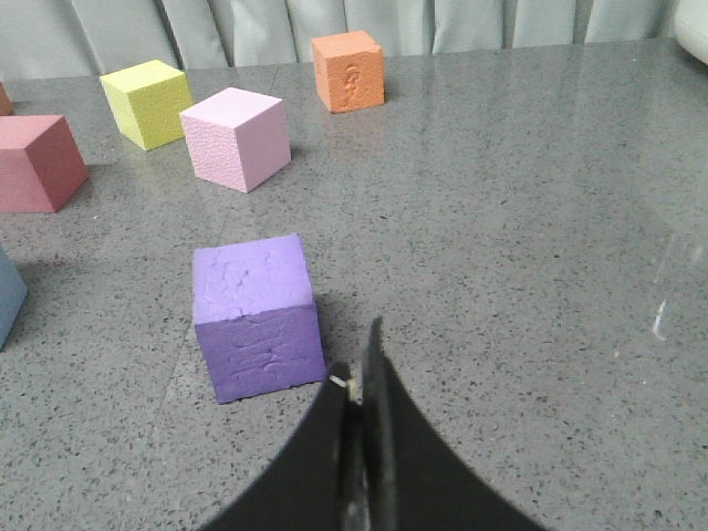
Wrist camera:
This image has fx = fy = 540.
distance from the smooth blue block near x=18, y=292 to the purple cube near x=257, y=326? Roughly 200 mm.
Check whether the width of the purple cube near x=257, y=326 is under 40 mm. no
how long the purple cube near x=257, y=326 is? 80 mm or so.
